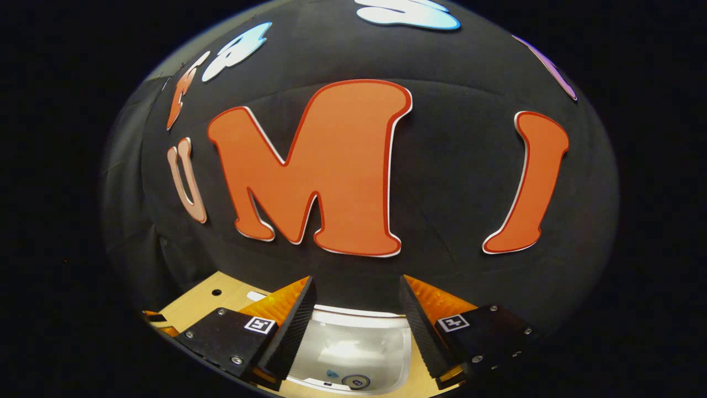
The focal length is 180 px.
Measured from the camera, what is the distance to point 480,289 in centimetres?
30.5

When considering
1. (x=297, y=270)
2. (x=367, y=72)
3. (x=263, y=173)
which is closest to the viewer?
(x=367, y=72)

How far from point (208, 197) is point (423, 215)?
441 millimetres

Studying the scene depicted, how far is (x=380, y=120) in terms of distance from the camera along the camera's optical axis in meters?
0.179

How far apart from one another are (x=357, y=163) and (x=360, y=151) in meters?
0.017

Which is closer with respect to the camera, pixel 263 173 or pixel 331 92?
pixel 331 92

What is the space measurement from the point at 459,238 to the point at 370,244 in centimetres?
14.4

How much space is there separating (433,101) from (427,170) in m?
0.099

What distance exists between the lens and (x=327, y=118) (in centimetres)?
18.7

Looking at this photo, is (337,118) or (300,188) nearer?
(337,118)

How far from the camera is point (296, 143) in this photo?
20.9 centimetres

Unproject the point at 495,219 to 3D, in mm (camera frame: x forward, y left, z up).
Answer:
(213, -222, -29)

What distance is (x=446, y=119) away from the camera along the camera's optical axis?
167 mm

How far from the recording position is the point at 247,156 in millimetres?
229

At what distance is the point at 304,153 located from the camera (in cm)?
21.3

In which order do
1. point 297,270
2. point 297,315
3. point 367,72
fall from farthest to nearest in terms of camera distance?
point 297,270 → point 367,72 → point 297,315

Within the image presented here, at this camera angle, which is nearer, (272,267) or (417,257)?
(417,257)

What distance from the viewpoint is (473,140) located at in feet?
0.558

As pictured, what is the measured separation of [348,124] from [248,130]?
155 mm

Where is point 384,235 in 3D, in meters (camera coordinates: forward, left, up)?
(0.254, -0.043, -0.054)

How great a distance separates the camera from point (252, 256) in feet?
1.235

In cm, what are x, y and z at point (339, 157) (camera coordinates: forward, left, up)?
(20.9, 1.9, 6.4)

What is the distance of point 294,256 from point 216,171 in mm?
251
